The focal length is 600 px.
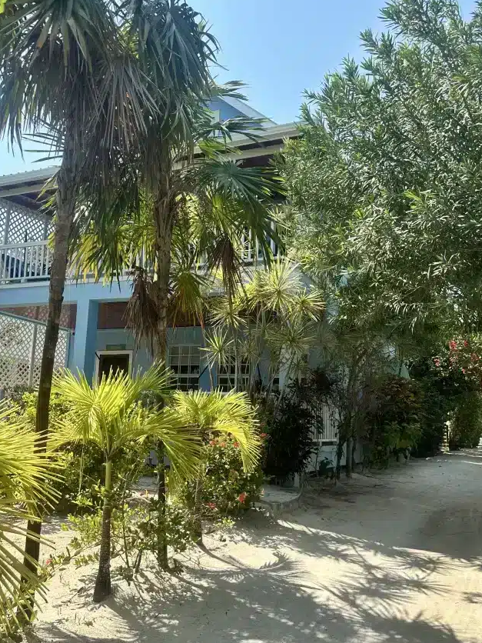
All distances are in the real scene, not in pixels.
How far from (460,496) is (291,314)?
16.2 ft

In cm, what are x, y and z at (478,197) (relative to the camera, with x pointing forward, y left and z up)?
(504, -195, 102)

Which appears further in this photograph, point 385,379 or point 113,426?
point 385,379

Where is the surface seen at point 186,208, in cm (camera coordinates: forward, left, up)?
(766, 69, 143)

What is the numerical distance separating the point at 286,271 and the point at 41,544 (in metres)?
5.25

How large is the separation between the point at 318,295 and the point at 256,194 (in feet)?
9.66

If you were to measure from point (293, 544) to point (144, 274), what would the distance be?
372 centimetres

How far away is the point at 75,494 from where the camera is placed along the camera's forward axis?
6735 millimetres

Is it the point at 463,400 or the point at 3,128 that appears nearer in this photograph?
the point at 3,128

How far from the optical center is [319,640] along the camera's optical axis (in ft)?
14.3

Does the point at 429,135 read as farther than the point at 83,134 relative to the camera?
Yes

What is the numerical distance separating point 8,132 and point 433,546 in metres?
6.43

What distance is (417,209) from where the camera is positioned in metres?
5.24

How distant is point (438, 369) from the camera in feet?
65.7

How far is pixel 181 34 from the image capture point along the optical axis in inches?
211

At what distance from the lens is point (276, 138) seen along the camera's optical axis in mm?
11203

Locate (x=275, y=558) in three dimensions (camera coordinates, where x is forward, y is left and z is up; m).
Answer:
(6.51, -0.38, -2.59)

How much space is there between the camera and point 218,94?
726 cm

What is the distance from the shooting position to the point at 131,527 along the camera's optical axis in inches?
224

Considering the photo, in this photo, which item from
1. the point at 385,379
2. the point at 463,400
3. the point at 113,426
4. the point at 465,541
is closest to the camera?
the point at 113,426

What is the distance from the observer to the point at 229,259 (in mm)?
7413

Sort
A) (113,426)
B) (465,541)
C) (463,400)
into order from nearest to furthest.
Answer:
(113,426)
(465,541)
(463,400)

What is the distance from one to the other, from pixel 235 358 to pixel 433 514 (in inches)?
157
